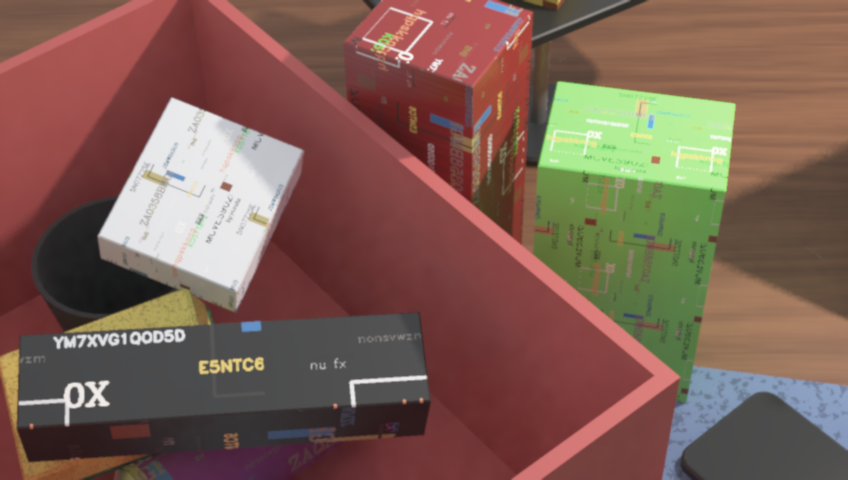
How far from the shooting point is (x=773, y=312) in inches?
35.35

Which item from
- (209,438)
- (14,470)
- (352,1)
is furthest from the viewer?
(352,1)

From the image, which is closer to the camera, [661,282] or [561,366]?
[561,366]

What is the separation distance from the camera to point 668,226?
2.471ft

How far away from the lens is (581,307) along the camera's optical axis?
67.8cm

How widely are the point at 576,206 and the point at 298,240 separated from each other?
8.31 inches

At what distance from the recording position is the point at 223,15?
2.718 ft

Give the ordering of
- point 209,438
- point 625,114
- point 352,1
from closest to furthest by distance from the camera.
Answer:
1. point 209,438
2. point 625,114
3. point 352,1

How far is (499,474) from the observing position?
0.817m

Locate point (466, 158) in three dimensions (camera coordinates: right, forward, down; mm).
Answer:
(21, 760, -41)

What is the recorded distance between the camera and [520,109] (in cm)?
79.9

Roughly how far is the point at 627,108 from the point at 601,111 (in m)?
0.014

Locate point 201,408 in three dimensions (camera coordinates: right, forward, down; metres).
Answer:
(-0.102, 0.691, 0.077)

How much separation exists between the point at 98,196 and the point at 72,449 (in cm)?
22.9

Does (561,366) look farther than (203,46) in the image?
No

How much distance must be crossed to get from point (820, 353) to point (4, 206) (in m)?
0.476

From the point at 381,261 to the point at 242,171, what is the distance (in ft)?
0.326

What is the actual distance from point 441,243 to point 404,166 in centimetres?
4.3

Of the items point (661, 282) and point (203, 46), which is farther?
point (203, 46)

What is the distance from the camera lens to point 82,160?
2.853ft

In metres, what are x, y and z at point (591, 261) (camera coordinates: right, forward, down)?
(0.087, 0.783, 0.011)

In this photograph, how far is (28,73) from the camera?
807mm

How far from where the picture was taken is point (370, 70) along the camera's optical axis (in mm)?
752
